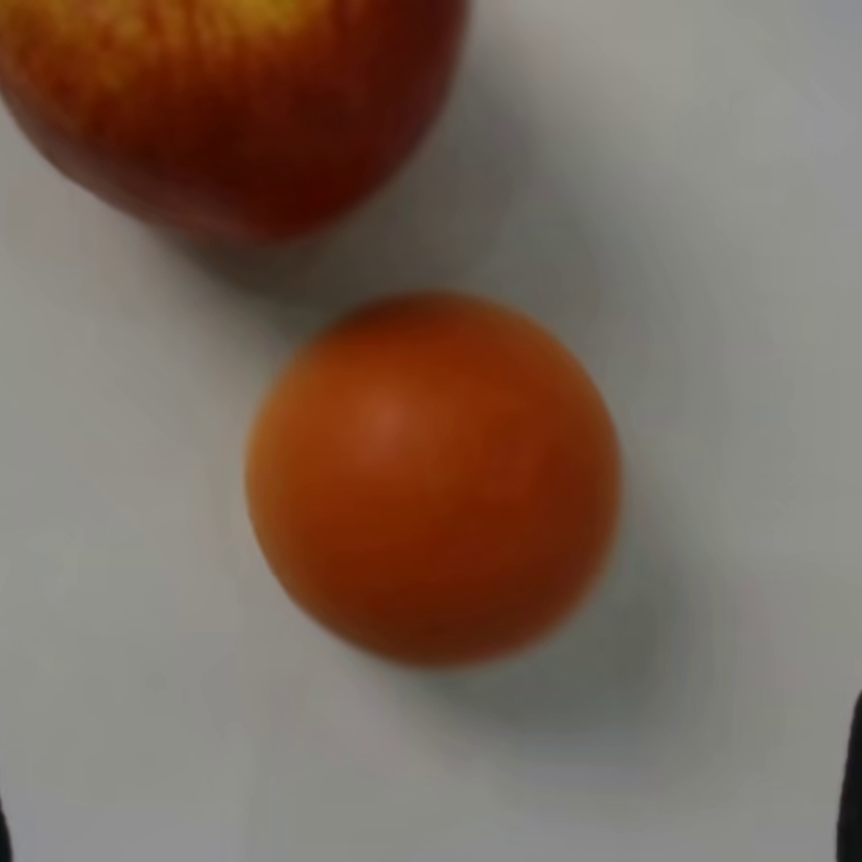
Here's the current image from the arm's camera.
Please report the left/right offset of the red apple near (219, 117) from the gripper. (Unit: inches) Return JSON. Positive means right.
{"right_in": -1.1}

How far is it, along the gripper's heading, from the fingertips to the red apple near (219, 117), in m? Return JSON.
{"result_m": 0.064}

